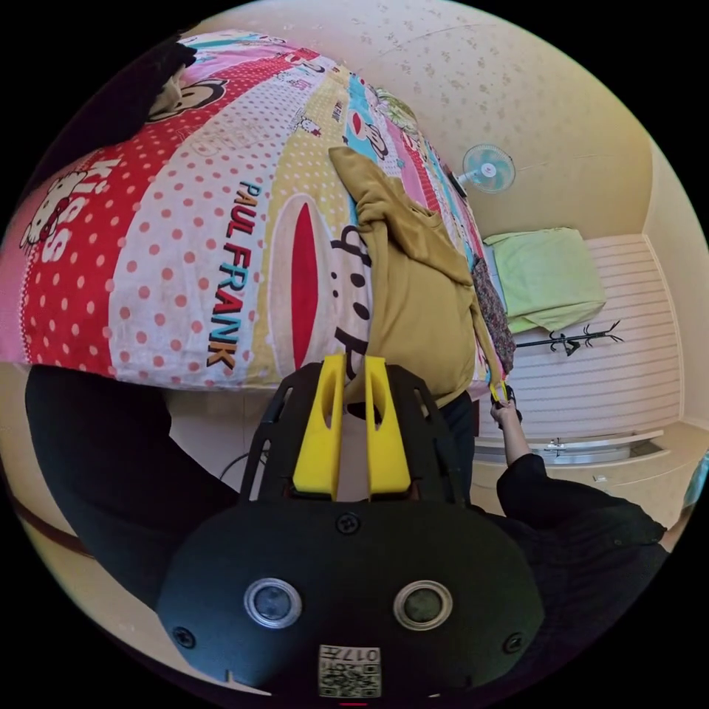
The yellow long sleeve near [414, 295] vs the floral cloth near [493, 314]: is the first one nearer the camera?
Yes.

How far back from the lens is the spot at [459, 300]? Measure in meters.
0.483 m.

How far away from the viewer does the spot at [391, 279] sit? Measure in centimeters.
27.1 cm.

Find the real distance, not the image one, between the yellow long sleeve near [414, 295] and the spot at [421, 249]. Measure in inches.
5.3 in.

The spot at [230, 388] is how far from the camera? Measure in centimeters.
15.9 cm.

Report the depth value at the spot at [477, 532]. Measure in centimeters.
4.1 cm.

